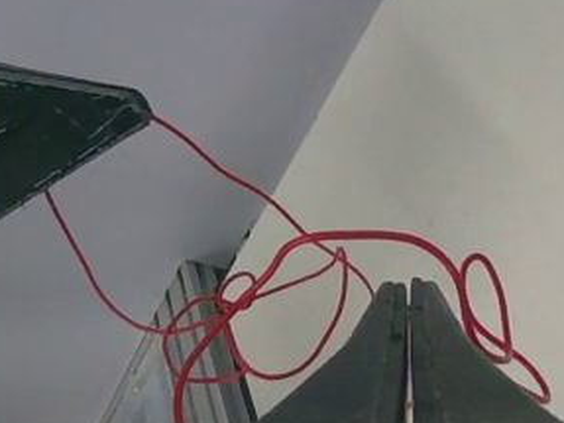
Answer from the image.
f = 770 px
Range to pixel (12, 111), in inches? Approx. 11.1 in
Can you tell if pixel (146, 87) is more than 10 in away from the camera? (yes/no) Yes
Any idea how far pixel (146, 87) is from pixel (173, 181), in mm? Approx. 97 mm
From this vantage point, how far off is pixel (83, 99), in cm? Approx. 28.2 cm
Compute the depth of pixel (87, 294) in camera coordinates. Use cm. Approx. 74.4 cm
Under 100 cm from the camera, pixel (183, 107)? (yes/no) Yes
